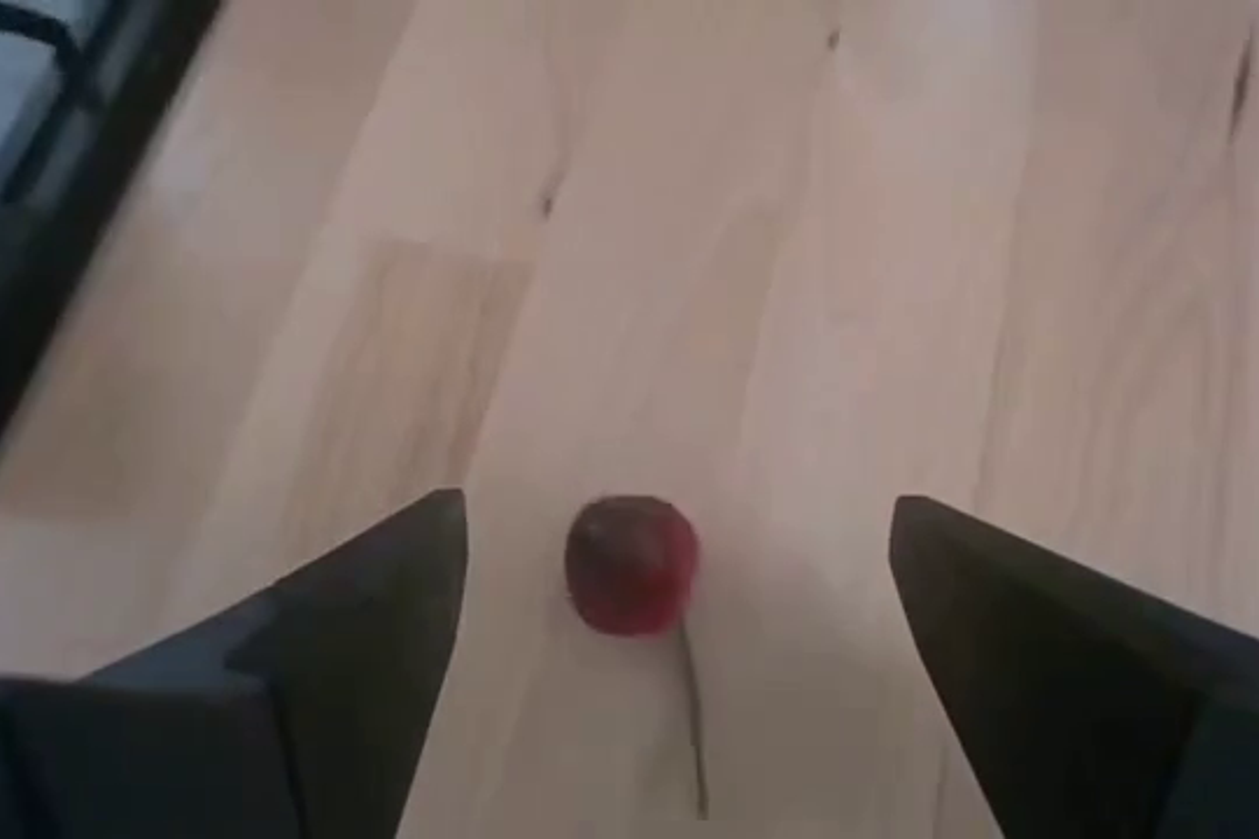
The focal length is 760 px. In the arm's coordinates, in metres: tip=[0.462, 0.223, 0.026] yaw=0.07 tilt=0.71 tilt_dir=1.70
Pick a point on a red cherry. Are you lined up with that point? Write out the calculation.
Red cherry: pixel (630, 562)
Going straight down, the gripper lands at: (683, 557)
Gap right in the image: about -0.008 m
Gap up in the image: about -0.001 m
Image right, in the arm's axes = (cos(yaw), sin(yaw)) = (cos(0.07), sin(0.07)) = (0.998, 0.070)
Image up, in the arm's axes = (-sin(yaw), cos(yaw)) = (-0.070, 0.998)
Move = gap right * image right + gap up * image up = -0.008 * (0.998, 0.070) + (-0.001) * (-0.070, 0.998) = (-0.008, -0.002) m
Goal = tip + move = (0.462, 0.223) + (-0.008, -0.002) = (0.454, 0.221) m
Length of the move = sqrt((-0.008)^2 + (-0.002)^2) = 0.008 m
Lined up (within 0.02 m)? 0.008 < 0.02, so yes
